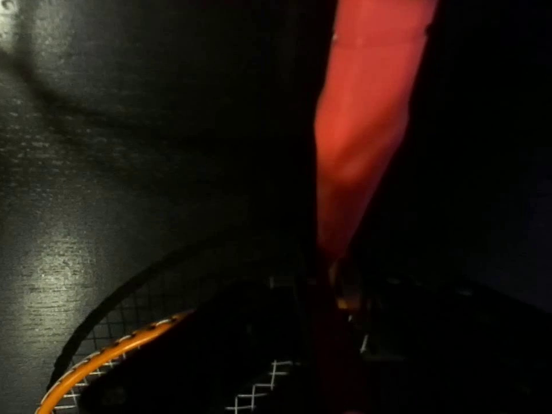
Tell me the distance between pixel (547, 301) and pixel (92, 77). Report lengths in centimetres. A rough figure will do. 25 centimetres
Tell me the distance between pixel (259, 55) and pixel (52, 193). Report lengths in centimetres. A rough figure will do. 10 centimetres
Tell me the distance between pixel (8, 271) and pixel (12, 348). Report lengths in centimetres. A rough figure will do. 5 centimetres
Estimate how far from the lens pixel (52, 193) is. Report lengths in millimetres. 161 millimetres
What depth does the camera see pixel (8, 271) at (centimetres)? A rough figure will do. 18 centimetres
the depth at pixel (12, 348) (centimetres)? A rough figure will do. 20 centimetres
